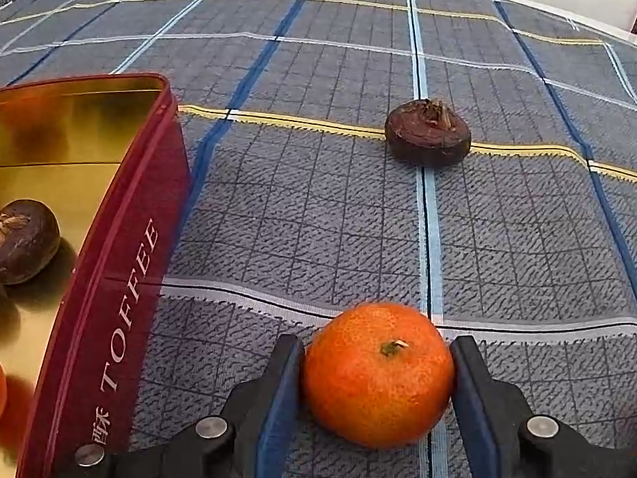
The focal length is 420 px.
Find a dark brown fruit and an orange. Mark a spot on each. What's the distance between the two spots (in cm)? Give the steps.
Dark brown fruit: at (426, 133), depth ~ 18.6 cm
Orange: at (376, 368), depth ~ 9.7 cm
Difference across the image ~ 8.1 cm
Depth difference = 18.6 - 9.7 = 8.9 cm
Straight-line distance = sqrt(difference across the image**2 + depth difference**2) = sqrt(8.1**2 + 8.9**2) = 12.0 cm
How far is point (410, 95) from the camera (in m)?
0.245
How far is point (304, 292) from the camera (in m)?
0.147
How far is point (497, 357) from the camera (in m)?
0.139
